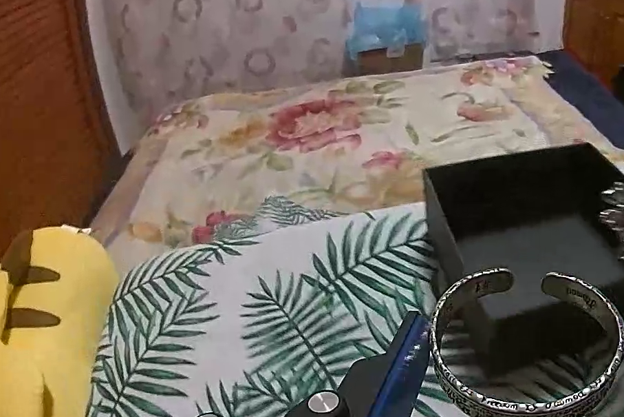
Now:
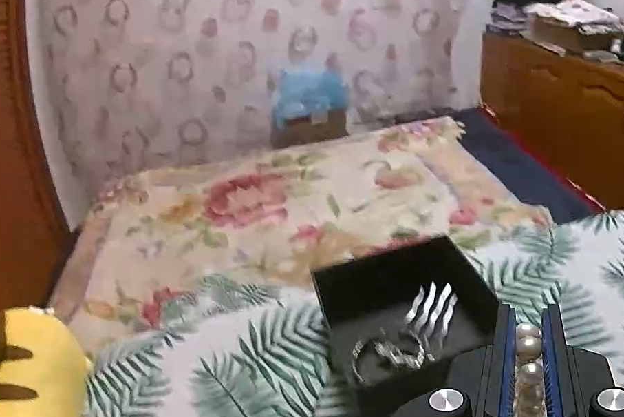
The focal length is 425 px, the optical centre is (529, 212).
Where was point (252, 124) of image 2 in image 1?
[324, 56]
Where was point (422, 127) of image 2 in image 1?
[507, 63]
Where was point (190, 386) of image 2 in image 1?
[243, 313]
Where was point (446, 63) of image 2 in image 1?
[529, 6]
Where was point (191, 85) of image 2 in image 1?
[260, 15]
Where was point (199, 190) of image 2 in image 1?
[265, 114]
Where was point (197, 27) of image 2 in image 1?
out of view
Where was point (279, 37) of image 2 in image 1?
out of view
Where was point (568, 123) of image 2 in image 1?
out of view
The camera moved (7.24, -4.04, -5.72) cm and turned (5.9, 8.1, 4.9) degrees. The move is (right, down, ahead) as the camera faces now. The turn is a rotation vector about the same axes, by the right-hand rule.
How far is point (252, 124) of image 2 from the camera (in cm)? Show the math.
In image 1: (324, 56)
Lens distortion: too large to triangulate
Depth by eye ≈ 170.5 cm
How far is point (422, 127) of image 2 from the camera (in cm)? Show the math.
In image 1: (507, 63)
Lens distortion: too large to triangulate
Depth by eye ≈ 147.8 cm
